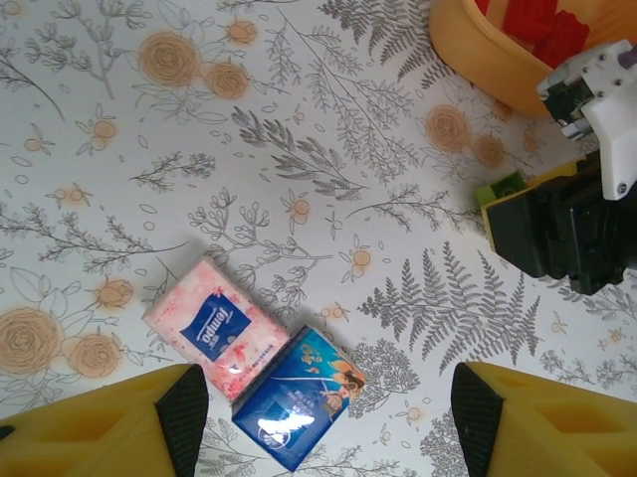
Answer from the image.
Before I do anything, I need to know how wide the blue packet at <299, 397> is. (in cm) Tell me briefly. Around 7.4cm across.
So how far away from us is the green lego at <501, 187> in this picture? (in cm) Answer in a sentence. I'd say 30.0cm.
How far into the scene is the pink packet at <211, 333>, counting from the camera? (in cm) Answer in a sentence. The pink packet at <211, 333> sits about 23.0cm away.
